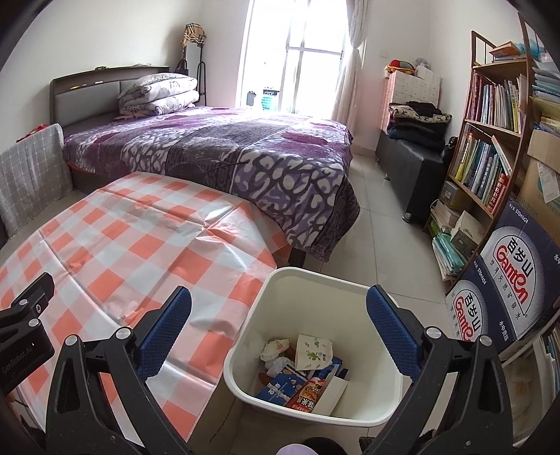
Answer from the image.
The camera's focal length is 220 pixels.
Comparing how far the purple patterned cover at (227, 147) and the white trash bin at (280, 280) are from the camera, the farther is the purple patterned cover.
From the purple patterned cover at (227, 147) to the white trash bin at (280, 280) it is 42.6 centimeters.
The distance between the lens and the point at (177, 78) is 150.7 centimeters.
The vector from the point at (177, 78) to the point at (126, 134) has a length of 127.8 centimeters.
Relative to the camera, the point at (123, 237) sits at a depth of 35.1 centimeters.
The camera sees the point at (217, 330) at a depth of 23.9 centimeters.
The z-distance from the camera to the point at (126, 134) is 74.4 centimeters.
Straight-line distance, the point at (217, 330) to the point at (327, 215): 38.4 centimeters.
